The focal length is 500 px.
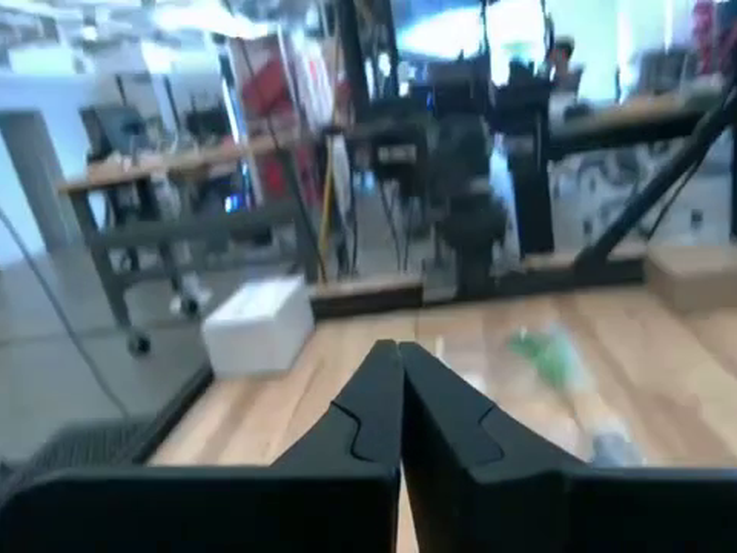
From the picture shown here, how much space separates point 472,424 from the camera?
0.069 m

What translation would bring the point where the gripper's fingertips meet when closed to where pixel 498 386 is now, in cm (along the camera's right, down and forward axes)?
(13.1, 9.7, 42.5)

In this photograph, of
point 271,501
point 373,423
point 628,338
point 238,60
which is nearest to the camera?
point 271,501

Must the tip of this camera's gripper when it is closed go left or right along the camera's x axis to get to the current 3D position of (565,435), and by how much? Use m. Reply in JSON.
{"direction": "right", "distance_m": 0.167}

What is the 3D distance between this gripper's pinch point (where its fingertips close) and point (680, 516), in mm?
75

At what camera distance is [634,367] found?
519 mm

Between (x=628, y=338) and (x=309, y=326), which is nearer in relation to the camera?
(x=628, y=338)

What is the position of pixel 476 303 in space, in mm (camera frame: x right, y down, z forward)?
(161, 40, 748)

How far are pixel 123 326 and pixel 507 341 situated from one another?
2700mm

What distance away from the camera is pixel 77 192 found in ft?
8.235

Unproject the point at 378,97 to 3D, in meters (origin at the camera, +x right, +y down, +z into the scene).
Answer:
(0.022, -0.408, 1.138)

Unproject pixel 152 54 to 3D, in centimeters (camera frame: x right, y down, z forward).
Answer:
(-161.5, -166.1, 367.5)

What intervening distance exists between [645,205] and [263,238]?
3102 millimetres

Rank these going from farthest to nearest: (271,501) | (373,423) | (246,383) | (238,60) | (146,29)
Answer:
(146,29), (238,60), (246,383), (373,423), (271,501)

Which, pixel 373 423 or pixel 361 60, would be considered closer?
pixel 373 423

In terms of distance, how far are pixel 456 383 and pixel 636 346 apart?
1.818 feet

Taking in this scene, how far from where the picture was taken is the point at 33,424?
226.5cm

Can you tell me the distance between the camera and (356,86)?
3.736 feet

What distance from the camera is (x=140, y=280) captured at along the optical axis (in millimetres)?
3115

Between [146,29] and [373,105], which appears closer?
[373,105]

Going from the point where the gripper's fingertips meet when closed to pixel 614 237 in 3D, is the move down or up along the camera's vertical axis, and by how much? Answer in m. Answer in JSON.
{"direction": "up", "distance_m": 0.075}

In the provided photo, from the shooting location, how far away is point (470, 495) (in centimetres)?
6.0

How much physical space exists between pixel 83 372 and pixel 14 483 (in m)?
2.228

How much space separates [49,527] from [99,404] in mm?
2708

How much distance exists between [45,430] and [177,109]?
2.485m

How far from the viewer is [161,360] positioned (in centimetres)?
268.8

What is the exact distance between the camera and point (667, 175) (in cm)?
65.9
